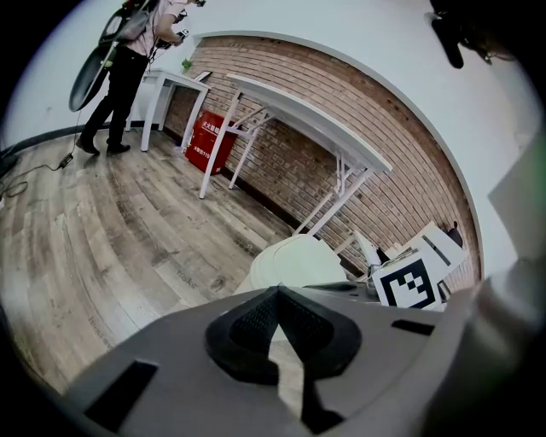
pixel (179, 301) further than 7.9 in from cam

Yes

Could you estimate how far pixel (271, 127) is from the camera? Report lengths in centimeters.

93.7

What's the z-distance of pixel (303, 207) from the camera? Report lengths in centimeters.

113.0

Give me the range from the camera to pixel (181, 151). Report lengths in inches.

45.3

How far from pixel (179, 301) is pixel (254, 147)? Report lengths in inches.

46.8

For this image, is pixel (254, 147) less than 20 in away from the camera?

No

